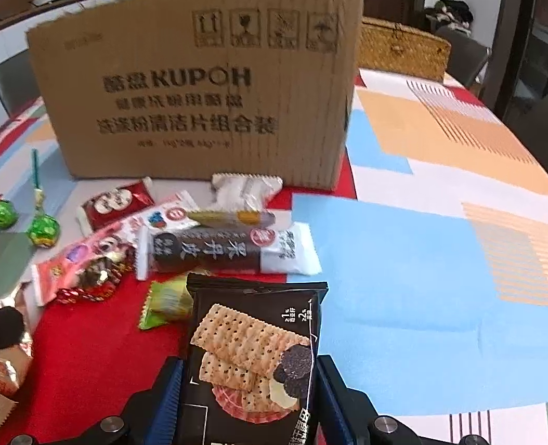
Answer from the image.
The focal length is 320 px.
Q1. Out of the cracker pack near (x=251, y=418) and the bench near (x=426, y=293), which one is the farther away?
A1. The bench

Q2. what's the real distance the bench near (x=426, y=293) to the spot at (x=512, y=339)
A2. Roughly 72 mm

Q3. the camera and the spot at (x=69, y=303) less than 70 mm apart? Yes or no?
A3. No

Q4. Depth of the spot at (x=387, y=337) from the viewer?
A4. Roughly 156 mm

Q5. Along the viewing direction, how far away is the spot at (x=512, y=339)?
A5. Roughly 154 mm

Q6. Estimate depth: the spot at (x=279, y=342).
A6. Roughly 107 mm

